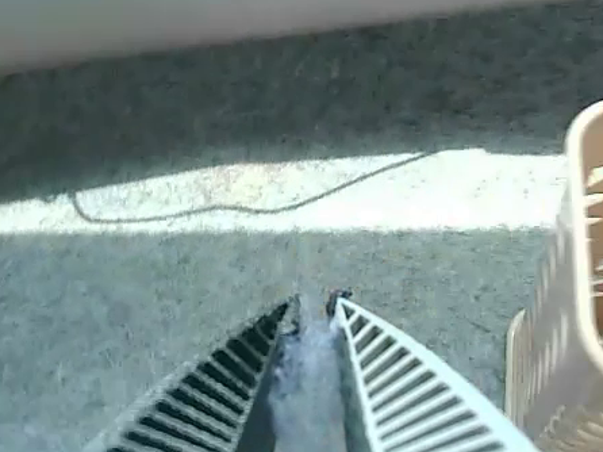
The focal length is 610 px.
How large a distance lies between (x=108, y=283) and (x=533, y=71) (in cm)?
26.7

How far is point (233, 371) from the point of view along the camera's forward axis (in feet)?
0.373

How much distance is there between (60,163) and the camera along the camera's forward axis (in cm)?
38.1

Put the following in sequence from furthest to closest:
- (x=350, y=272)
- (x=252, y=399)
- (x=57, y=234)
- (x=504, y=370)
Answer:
(x=57, y=234), (x=350, y=272), (x=504, y=370), (x=252, y=399)

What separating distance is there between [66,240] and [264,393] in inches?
10.72

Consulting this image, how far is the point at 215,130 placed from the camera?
370 mm

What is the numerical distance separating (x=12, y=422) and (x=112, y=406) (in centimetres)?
5.1

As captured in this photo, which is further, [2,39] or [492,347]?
[2,39]

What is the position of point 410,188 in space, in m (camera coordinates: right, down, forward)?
(0.059, -0.020, 0.327)

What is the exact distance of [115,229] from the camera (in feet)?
1.149

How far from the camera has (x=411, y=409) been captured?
9.6 centimetres

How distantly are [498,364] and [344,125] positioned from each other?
0.519 ft

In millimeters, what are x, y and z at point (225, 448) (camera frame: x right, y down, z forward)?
(-11, 33, 92)

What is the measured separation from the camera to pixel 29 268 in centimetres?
34.9

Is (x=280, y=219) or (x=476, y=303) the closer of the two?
(x=476, y=303)

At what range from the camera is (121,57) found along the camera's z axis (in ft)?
1.363

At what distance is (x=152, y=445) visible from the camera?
0.092 meters

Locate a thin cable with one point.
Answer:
(252, 210)
